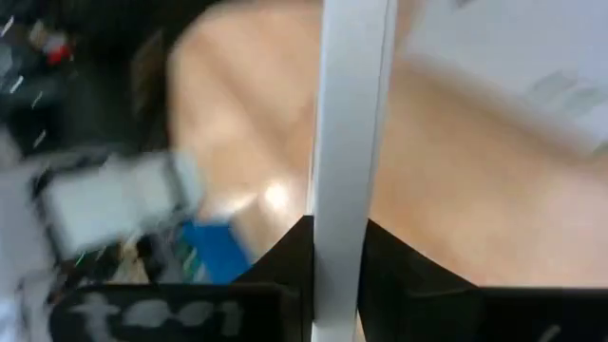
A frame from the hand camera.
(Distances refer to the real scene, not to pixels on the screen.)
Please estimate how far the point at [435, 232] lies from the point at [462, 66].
86 millimetres.
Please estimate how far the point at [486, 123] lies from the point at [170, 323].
139 millimetres.
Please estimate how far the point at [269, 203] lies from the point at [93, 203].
286 millimetres.
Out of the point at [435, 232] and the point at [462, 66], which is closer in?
The point at [462, 66].
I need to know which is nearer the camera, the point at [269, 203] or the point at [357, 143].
The point at [357, 143].
